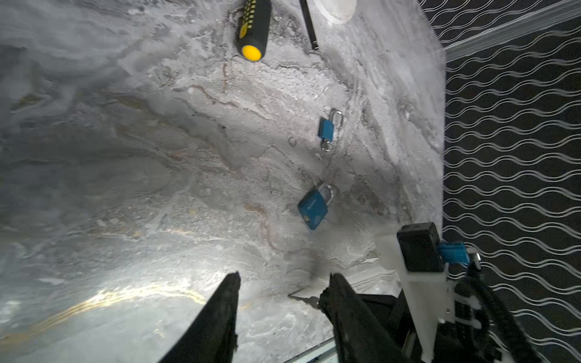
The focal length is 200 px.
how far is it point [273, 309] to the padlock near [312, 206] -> 12.0 cm
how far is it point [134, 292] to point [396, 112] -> 50.7 cm
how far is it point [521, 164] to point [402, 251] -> 67.8 cm
